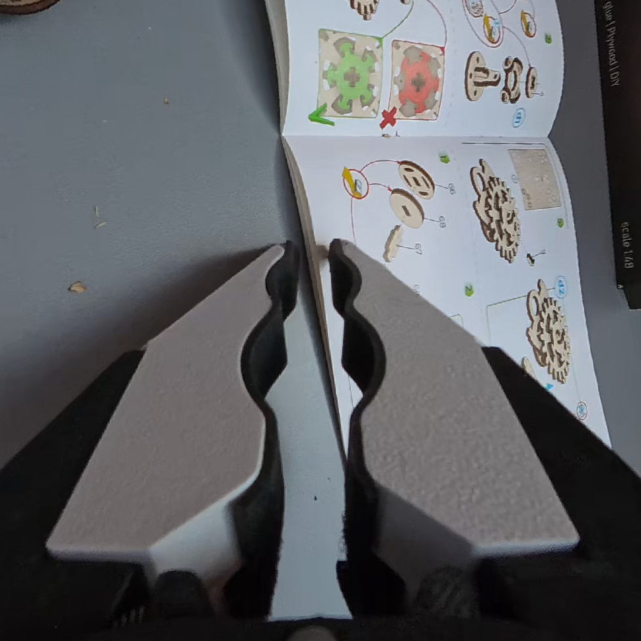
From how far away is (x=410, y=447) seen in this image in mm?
78

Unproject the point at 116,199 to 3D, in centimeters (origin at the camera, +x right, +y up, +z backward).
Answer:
(-5.0, 3.0, -12.9)

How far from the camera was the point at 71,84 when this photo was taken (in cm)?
12.4

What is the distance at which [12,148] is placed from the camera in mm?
117

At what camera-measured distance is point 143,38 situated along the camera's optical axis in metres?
0.14

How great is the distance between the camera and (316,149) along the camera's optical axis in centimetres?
16.0

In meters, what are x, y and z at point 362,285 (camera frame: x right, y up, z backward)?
(0.009, 0.008, -0.113)

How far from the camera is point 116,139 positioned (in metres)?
0.13

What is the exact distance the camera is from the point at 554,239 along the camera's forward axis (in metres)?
0.23

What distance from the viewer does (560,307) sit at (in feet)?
0.75

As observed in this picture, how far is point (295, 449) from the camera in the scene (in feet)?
0.50

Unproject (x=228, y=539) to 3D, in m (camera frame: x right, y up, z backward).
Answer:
(-0.012, -0.028, -0.072)

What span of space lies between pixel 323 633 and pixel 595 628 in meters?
0.03

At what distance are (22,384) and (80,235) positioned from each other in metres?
0.04
